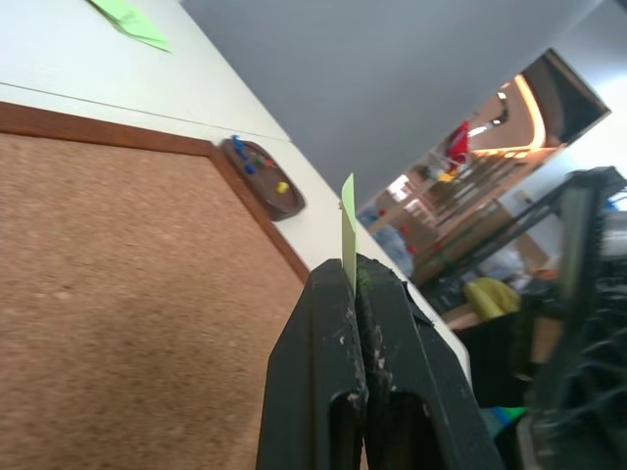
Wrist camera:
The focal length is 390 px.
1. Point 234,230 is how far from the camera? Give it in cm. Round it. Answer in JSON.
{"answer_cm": 25}
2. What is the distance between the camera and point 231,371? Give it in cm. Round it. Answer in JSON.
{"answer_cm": 17}
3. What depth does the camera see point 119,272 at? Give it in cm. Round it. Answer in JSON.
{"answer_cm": 16}
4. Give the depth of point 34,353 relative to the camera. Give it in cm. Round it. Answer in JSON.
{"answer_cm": 11}
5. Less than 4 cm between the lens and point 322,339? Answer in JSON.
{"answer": false}
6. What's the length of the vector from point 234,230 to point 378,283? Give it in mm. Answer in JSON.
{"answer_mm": 189}
